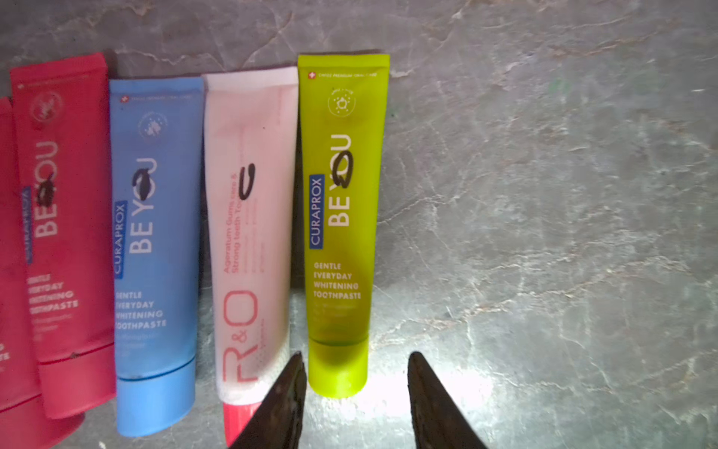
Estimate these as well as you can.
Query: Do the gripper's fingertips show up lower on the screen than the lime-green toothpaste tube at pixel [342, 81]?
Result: yes
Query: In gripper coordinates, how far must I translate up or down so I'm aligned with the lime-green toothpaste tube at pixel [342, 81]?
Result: 90 millimetres up
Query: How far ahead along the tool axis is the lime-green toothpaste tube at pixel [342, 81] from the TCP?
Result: 77 millimetres
